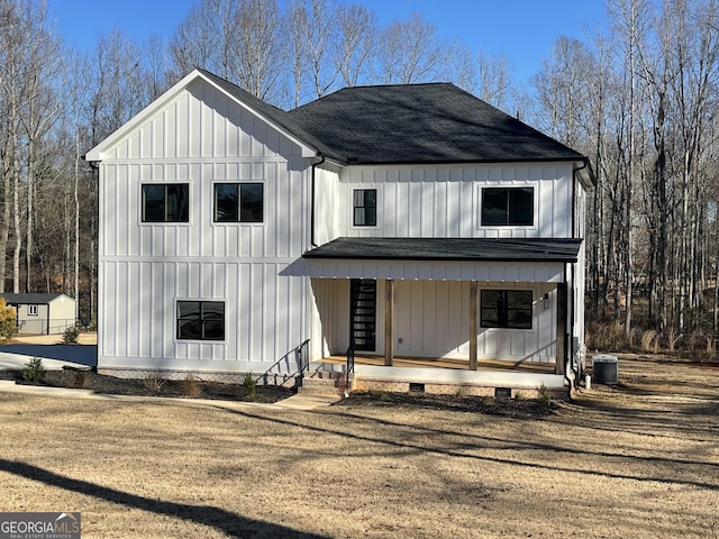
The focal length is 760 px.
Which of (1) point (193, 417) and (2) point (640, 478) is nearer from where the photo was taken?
(2) point (640, 478)

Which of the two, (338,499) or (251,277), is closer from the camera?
(338,499)

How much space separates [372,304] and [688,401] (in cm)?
801

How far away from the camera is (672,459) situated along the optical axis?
468 inches

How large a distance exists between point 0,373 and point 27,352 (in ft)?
15.9

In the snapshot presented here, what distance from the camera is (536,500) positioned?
31.0ft

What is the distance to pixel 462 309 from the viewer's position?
1950 centimetres

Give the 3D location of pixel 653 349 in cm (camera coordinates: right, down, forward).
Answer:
(1042, 285, 2694)

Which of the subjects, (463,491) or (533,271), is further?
(533,271)

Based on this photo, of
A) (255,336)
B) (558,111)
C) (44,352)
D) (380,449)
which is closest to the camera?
(380,449)

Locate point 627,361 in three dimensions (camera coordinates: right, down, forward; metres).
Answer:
(8.65, 2.96, 24.52)

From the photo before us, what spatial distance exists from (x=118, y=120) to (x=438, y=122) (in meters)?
34.2

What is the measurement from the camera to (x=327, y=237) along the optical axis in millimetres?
19594

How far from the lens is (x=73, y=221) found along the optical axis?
5294 centimetres

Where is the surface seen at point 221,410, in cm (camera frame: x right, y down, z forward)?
(-281, 288, 1549)

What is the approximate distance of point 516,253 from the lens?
17.3 m

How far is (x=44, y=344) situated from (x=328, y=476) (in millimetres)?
24071

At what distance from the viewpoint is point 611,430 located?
14.1 metres

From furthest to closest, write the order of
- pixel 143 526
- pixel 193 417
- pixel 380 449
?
1. pixel 193 417
2. pixel 380 449
3. pixel 143 526

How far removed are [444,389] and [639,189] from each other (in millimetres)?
35206

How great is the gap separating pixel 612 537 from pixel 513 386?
9234 millimetres

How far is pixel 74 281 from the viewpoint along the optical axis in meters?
48.6

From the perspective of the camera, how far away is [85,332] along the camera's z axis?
38.9 m
